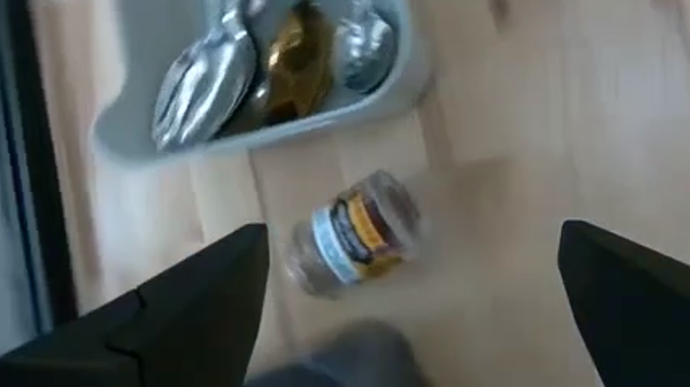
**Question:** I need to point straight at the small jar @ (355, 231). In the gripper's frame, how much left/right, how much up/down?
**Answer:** Left: 1.6 centimeters; down: 5.1 centimeters.

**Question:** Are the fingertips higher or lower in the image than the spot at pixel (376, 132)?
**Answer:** Lower.

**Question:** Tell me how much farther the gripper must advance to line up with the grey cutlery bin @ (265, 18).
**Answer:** ~16.1 centimeters.

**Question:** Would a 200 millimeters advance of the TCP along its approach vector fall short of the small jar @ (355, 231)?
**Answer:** No.

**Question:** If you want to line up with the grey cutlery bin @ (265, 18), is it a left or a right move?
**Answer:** Left.

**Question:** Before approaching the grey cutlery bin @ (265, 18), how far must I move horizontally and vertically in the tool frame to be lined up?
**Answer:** Left: 6.0 centimeters; up: 3.0 centimeters.

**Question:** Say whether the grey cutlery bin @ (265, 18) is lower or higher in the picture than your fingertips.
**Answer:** Higher.

